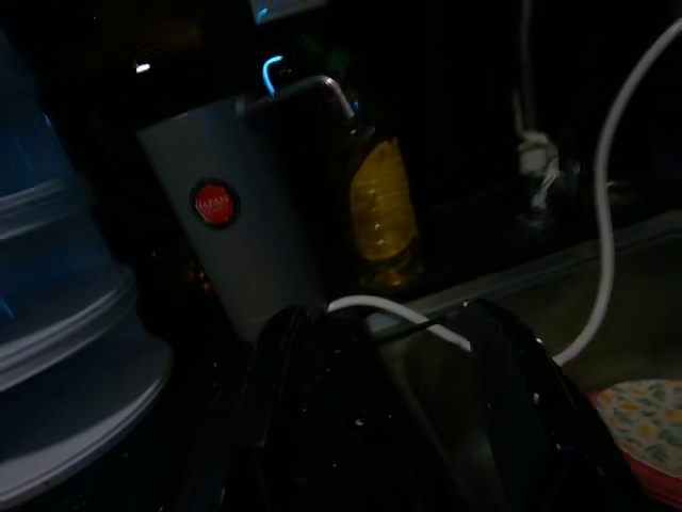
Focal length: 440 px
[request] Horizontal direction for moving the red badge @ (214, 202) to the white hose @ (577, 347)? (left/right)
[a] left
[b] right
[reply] b
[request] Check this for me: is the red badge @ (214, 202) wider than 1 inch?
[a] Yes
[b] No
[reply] a
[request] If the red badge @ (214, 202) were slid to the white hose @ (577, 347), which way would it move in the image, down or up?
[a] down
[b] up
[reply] a
